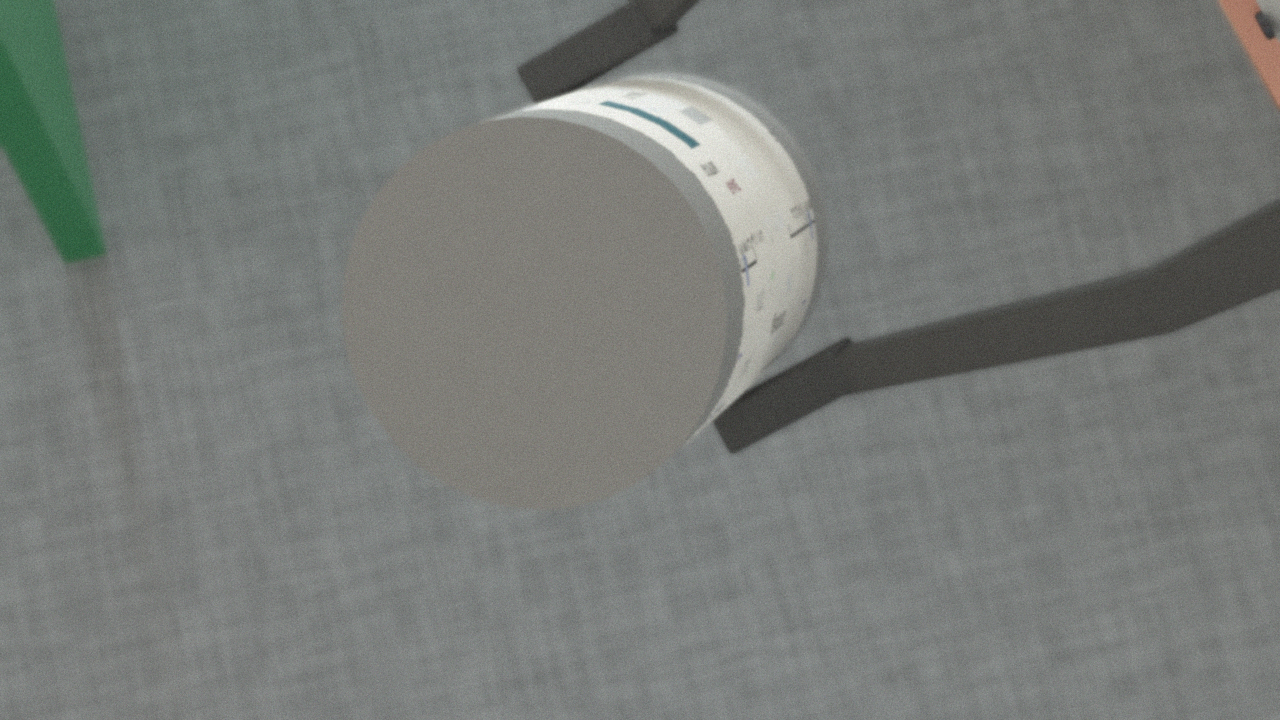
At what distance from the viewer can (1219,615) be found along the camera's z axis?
1.404 m

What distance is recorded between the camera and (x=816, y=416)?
1.431m

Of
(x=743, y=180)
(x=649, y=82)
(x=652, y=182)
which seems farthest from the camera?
(x=649, y=82)

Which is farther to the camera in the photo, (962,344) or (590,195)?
(962,344)

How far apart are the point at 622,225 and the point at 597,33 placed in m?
0.069

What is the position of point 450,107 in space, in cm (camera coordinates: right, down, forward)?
(-8.8, -11.8, 147.5)

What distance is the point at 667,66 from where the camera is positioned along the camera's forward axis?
58.33 inches

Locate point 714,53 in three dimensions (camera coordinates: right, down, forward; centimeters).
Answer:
(3.5, -14.4, 148.4)

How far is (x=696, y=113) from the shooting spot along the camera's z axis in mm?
536

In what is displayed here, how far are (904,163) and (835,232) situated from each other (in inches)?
1.86

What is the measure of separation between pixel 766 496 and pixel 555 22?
0.820ft

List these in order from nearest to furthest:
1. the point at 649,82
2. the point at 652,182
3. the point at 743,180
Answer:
the point at 652,182
the point at 743,180
the point at 649,82

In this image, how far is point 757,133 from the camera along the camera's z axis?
55.6 cm

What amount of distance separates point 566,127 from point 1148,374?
0.984 meters

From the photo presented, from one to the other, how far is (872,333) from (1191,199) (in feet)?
0.534

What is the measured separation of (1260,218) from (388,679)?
0.909m

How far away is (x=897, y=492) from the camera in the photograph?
55.93 inches

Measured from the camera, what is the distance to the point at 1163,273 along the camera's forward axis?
1.735 ft

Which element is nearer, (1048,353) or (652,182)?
(652,182)

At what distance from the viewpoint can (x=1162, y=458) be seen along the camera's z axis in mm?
1425

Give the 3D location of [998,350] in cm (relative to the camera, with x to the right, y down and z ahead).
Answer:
(6.1, -0.2, 53.8)

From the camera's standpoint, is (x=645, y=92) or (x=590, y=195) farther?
(x=645, y=92)

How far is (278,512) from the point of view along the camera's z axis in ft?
4.652
